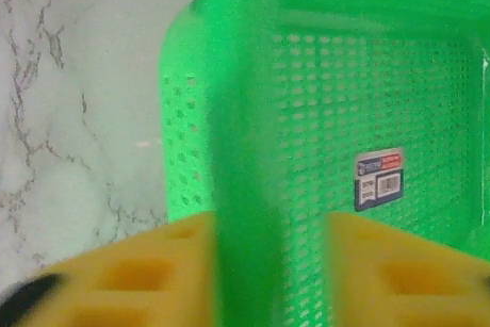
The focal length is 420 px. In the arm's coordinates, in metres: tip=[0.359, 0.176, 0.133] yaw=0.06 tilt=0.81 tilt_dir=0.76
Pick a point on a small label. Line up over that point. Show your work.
Small label: at (379, 177)
Spot straight below the gripper: (111, 160)
Gap right in the picture ≈ 0.163 m
Gap up in the picture ≈ -0.023 m
Picture right, in the arm's axes = (cos(yaw), sin(yaw)) = (cos(0.06), sin(0.06)) = (0.998, 0.060)
Picture up, in the arm's axes = (-sin(yaw), cos(yaw)) = (-0.060, 0.998)
Move = gap right × picture right + gap up × picture up = 0.163 × (0.998, 0.060) + (-0.023) × (-0.060, 0.998) = (0.164, -0.013) m
Target = tip + move = (0.359, 0.176) + (0.164, -0.013) = (0.523, 0.163) m
Length of the move = √(0.164² + (-0.013)²) = 0.165 m
Lined up already (within 0.02 m)? 0.165 ≥ 0.02, so no
